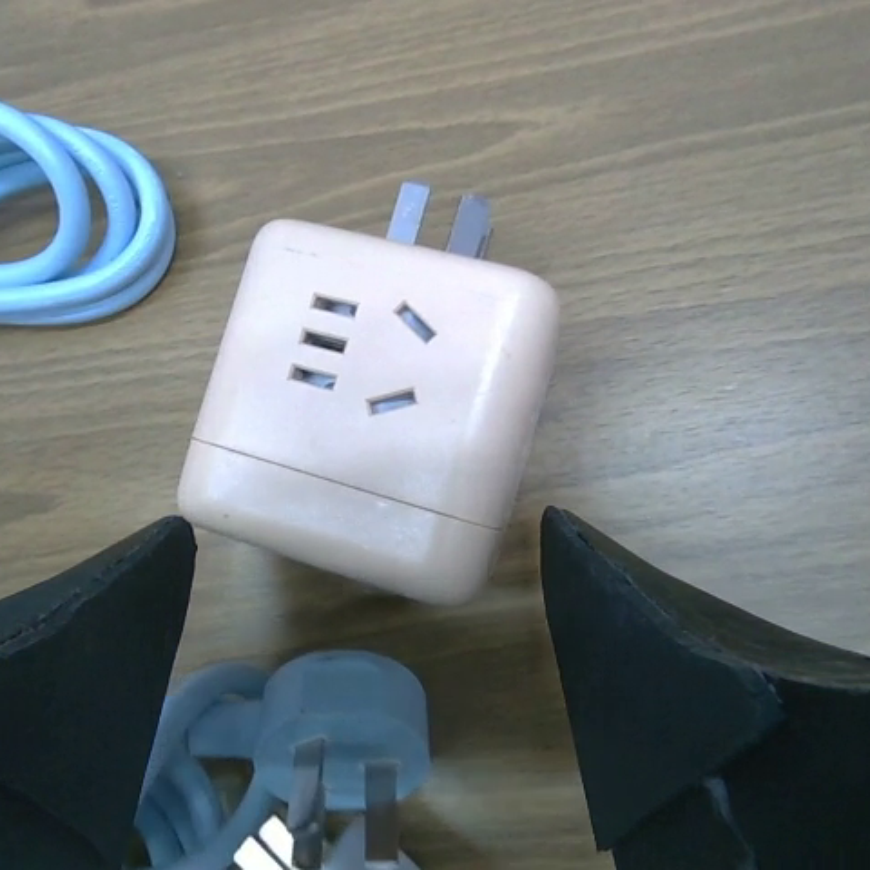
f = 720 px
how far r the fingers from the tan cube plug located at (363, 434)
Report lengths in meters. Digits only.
0.038

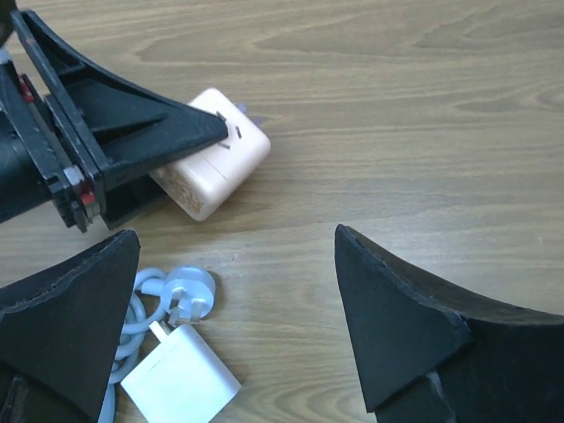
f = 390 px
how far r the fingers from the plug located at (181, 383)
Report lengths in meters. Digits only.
0.143

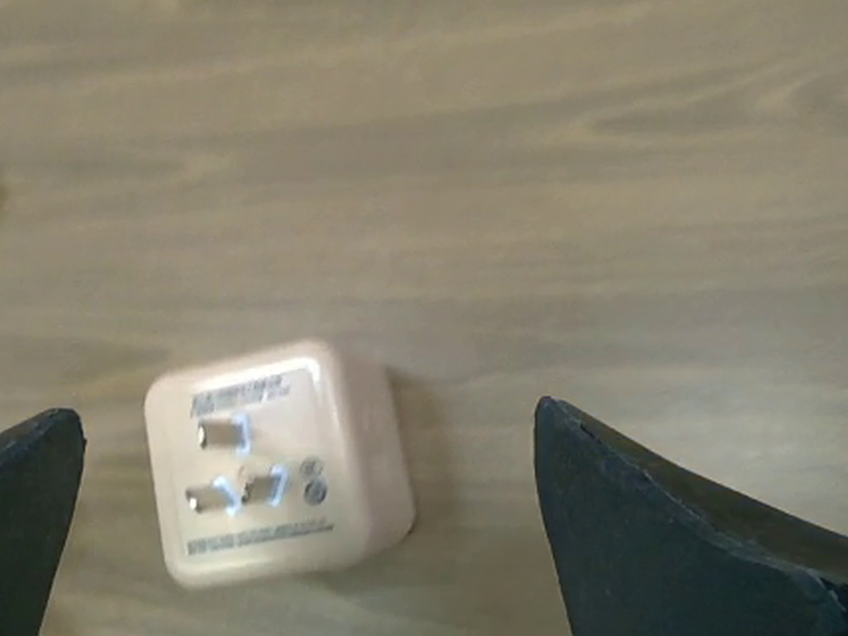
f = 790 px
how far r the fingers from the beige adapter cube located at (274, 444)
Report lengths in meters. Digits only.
0.051

